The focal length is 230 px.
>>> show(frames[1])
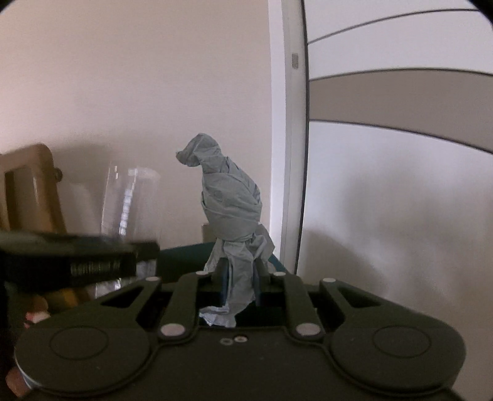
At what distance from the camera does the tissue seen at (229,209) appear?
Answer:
4.8 in
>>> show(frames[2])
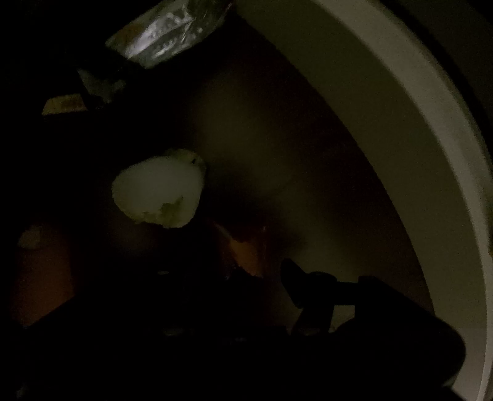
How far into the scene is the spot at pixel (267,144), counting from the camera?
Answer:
8.7 in
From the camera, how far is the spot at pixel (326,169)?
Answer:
8.8 in
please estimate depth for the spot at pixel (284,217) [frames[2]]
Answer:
8.9 in
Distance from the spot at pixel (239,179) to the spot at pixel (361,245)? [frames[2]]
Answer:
5.9 in
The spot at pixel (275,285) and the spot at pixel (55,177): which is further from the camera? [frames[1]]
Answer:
the spot at pixel (55,177)
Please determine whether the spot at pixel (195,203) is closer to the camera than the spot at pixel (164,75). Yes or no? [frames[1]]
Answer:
no
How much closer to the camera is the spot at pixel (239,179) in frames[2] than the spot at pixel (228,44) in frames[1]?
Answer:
8.1 in
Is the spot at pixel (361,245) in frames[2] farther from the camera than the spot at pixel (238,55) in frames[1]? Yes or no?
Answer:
no
